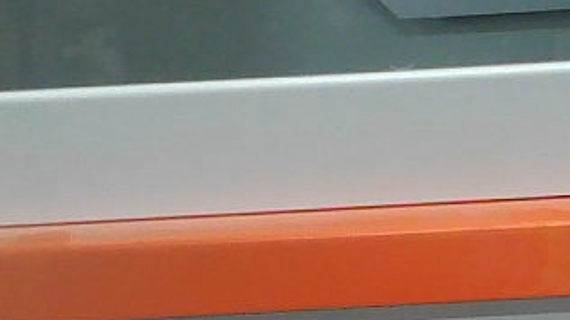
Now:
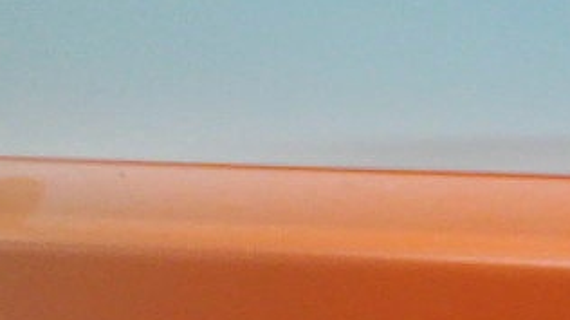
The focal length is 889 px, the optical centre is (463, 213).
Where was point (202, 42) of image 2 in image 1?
[144, 150]
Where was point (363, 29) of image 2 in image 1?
[220, 140]
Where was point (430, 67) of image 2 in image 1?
[252, 155]
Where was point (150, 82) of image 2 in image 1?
[118, 171]
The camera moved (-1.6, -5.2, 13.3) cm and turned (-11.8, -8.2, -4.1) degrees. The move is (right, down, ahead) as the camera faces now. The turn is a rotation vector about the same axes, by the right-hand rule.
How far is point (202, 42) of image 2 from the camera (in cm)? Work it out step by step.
Same point in image 1: (144, 150)
Lens distortion: small
With the camera's turn undone = (144, 150) rotated by (11.8, 8.2, 4.1) degrees = (284, -52)
Disparity in y = -52 − 42 = -94 px
Pixels from centre = -52 − 213 = -265 px
Depth = (focal length × move down − pixels from centre × move ahead) ÷ disparity = (889 × (-5.2) − (-265) × 13.3) ÷ (-94) = (-4622.8 − (-3524.5)) ÷ (-94) = -1098.3 ÷ (-94) = 11.7 cm
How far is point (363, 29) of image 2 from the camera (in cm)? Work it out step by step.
Same point in image 1: (220, 140)
Lens distortion: small
With the camera's turn undone = (220, 140) rotated by (11.8, 8.2, 4.1) degrees = (358, -59)
Disparity in y = -59 − 29 = -88 px
Pixels from centre = -59 − 213 = -272 px
Depth = (focal length × move down − pixels from centre × move ahead) ÷ disparity = (889 × (-5.2) − (-272) × 13.3) ÷ (-88) = (-4622.8 − (-3617.6)) ÷ (-88) = -1005.2 ÷ (-88) = 11.4 cm
